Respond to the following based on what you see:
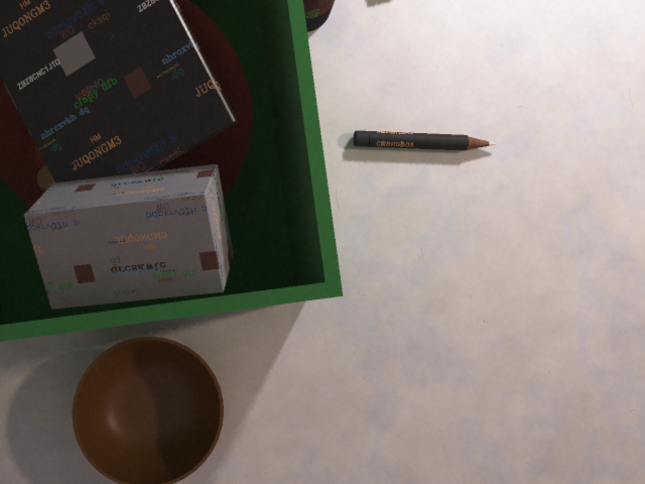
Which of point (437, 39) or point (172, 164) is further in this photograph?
point (437, 39)

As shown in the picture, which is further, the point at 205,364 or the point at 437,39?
the point at 437,39

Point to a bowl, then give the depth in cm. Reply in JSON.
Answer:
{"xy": [147, 411], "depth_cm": 73.7}

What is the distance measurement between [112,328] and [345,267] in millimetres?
232

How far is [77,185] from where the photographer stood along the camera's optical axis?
0.58 m

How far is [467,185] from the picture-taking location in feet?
2.62

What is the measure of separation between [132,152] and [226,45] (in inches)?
4.67

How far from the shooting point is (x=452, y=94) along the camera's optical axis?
0.80 metres

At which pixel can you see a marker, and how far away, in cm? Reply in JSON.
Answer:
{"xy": [417, 140], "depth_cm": 77.9}

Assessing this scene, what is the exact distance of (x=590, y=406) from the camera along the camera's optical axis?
0.80m

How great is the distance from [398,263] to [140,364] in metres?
0.27

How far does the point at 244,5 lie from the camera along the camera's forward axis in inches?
30.67

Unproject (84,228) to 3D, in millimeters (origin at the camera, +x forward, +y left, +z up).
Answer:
(536, 164, 9)

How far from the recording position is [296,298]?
0.55 metres

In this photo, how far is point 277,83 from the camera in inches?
27.35

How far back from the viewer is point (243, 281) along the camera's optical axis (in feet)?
2.49

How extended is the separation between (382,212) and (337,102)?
4.66 inches

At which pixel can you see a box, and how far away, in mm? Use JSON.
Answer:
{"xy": [132, 237], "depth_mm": 538}

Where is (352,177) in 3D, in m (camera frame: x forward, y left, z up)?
(0.783, -0.029, 0.063)
